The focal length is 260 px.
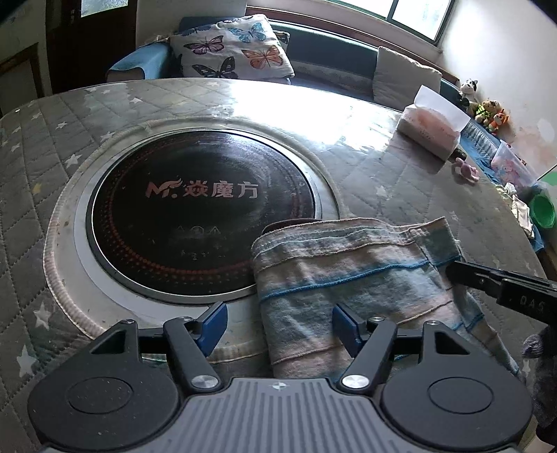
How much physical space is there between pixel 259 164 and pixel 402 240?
175 mm

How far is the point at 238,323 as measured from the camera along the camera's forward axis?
0.564 ft

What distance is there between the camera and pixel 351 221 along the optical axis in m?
0.20

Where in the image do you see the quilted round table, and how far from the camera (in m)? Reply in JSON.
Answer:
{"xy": [400, 181], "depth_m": 0.326}

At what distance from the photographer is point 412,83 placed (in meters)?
1.44

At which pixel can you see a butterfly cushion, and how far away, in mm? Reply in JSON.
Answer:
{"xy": [233, 52], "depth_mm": 1096}

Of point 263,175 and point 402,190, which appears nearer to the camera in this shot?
point 263,175

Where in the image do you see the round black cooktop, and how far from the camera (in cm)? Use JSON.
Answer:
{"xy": [195, 209], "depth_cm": 23.0}

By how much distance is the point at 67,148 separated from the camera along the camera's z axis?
0.808 ft

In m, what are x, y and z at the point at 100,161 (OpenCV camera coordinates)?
(-0.216, -0.099, 0.243)

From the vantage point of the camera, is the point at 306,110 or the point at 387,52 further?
the point at 387,52

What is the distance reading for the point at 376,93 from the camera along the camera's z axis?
60.83 inches

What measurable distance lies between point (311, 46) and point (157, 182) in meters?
1.71

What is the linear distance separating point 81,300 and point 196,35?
154.6 centimetres

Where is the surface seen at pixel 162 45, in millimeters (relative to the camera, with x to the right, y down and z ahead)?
(-666, -1117, 1017)

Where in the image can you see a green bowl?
(543, 211)

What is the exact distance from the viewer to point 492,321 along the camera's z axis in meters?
0.21

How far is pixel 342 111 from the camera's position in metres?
0.43

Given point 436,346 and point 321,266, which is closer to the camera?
point 436,346

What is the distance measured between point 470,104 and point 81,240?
2574mm

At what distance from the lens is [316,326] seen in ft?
0.50
